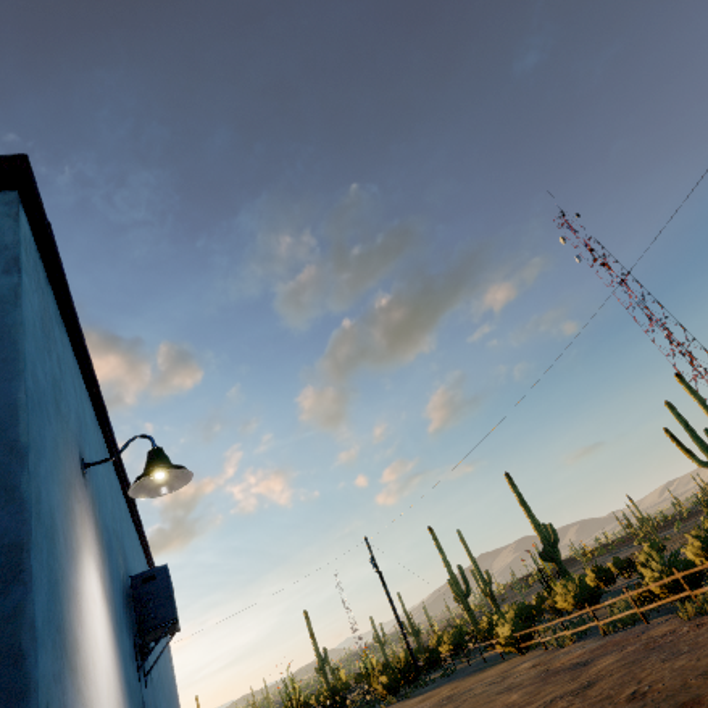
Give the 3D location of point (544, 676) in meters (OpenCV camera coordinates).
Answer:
(5.00, 8.36, 14.61)

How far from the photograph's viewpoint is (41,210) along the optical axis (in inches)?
135

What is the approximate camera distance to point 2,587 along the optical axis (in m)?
2.03

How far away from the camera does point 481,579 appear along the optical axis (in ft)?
175

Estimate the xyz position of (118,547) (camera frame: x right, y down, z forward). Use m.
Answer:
(-2.41, 1.92, 5.45)

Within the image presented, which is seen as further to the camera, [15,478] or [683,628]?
[683,628]

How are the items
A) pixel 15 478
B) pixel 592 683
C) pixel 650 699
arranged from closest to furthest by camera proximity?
pixel 15 478 < pixel 650 699 < pixel 592 683

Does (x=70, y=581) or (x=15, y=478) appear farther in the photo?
(x=70, y=581)

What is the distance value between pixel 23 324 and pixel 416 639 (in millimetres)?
89655

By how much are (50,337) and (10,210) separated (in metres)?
0.87

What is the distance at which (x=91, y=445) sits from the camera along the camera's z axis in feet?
15.3

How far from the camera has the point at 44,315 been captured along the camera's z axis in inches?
133

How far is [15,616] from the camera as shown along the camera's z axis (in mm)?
1986

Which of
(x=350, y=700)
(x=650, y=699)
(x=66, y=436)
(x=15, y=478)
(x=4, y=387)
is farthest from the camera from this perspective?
(x=350, y=700)

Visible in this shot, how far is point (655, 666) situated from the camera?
372 inches

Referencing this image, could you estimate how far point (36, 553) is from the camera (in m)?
2.18

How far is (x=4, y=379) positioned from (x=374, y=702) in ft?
122

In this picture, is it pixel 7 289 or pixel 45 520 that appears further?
pixel 7 289

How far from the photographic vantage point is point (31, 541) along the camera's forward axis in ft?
7.02

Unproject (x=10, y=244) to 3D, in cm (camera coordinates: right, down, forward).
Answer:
(-199, -65, 291)

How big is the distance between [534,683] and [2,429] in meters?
15.5

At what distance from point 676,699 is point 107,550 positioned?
23.4 feet

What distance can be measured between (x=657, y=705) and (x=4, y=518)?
26.6 ft
